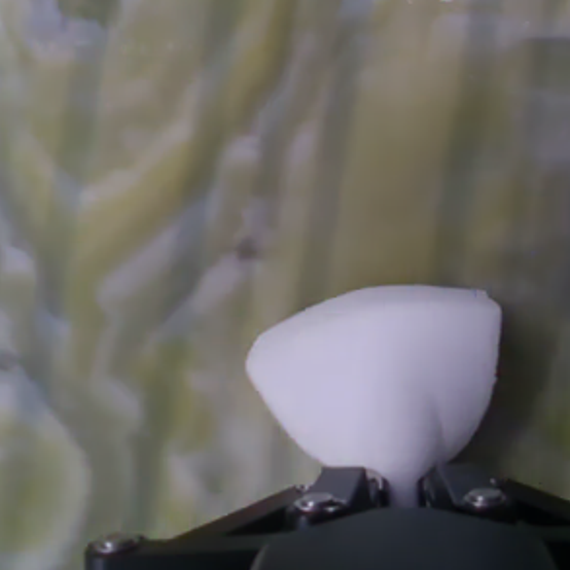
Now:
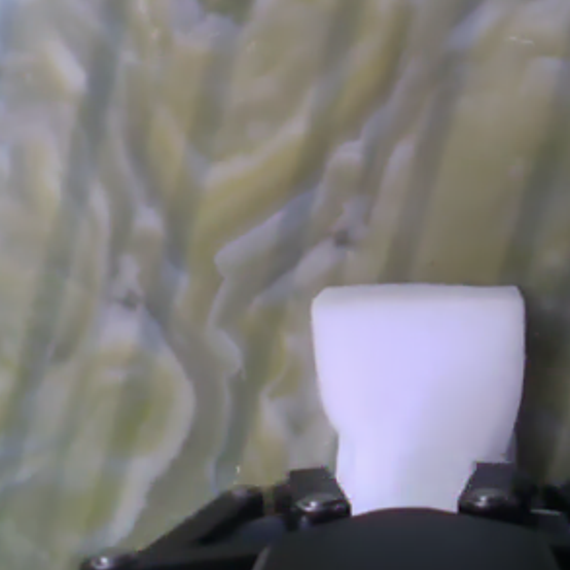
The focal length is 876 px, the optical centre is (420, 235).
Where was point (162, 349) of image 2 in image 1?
[44, 415]
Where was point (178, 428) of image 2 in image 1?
[76, 509]
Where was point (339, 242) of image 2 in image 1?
[243, 254]
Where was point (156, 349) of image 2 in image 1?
[37, 416]
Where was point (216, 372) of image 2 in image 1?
[117, 431]
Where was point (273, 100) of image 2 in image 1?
[151, 103]
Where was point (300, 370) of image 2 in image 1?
[217, 413]
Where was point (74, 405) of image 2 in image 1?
out of view
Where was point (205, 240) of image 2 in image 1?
[88, 274]
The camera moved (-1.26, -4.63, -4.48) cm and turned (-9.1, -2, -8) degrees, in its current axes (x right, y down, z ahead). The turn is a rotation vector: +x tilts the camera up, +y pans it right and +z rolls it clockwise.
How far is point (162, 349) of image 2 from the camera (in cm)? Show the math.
In image 1: (44, 415)
Lens distortion: small
With the camera's turn undone = (44, 415) rotated by (9.1, 2, 8) degrees = (74, 222)
Disparity in y = 222 - 349 = -127 px
Pixels from centre = 222 - 235 = -13 px
Depth = (focal length * move down - pixels from centre * move ahead) / disparity = (876 * (-4.63) - (-13) * (-4.48)) / (-127) = (-4055.88 - 58.24) / (-127) = -4114.12 / (-127) = 32.4 cm
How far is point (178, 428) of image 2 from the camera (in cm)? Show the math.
In image 1: (76, 509)
Lens distortion: small
With the camera's turn undone = (76, 509) rotated by (9.1, 2, 8) degrees = (97, 315)
Disparity in y = 315 - 428 = -113 px
Pixels from centre = 315 - 235 = 80 px
Depth = (focal length * move down - pixels from centre * move ahead) / disparity = (876 * (-4.63) - 80 * (-4.48)) / (-113) = (-4055.88 - (-358.4)) / (-113) = -3697.48 / (-113) = 32.7 cm
